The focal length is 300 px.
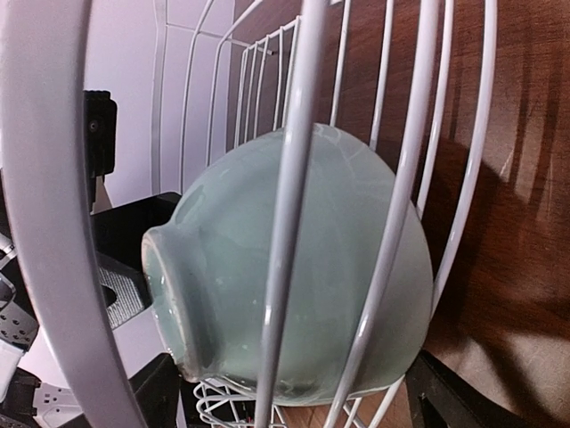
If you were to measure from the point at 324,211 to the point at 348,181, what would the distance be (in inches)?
0.47

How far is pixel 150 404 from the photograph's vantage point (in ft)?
0.23

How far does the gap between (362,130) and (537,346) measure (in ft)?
0.42

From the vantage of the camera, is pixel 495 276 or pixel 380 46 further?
pixel 380 46

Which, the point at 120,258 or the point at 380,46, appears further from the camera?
the point at 120,258

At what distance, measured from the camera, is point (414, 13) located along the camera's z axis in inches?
4.23

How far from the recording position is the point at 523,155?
0.241 feet

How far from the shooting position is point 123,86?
45.3cm

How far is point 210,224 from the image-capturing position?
3.07 inches

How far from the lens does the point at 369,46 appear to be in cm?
14.1

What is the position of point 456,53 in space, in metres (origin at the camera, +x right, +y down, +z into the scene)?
(0.064, -0.060, 0.092)

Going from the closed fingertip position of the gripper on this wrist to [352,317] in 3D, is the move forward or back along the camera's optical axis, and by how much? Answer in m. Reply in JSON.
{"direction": "back", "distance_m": 0.019}

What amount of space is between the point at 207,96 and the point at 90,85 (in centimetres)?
22.4

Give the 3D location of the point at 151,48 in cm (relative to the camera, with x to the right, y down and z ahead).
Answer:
(-25.3, -30.1, 46.1)

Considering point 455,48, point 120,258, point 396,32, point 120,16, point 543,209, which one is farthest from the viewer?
point 120,16

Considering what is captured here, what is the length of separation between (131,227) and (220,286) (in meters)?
0.14

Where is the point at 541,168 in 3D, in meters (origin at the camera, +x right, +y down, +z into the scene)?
(0.076, -0.013, 0.068)

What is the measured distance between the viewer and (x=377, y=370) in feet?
0.26

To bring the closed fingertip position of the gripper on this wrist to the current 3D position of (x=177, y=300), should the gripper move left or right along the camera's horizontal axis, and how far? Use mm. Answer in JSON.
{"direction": "left", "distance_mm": 30}

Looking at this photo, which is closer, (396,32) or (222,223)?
(222,223)

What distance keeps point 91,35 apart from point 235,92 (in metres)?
0.33

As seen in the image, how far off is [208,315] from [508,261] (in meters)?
0.09

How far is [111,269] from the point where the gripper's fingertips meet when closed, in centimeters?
8.1

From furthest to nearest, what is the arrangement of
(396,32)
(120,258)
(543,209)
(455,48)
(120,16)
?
(120,16), (120,258), (396,32), (455,48), (543,209)

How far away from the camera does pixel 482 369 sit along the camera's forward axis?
0.09 m

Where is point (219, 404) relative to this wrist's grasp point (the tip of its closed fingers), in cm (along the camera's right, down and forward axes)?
(-10.2, 22.2, 27.5)

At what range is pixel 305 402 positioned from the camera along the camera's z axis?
81mm
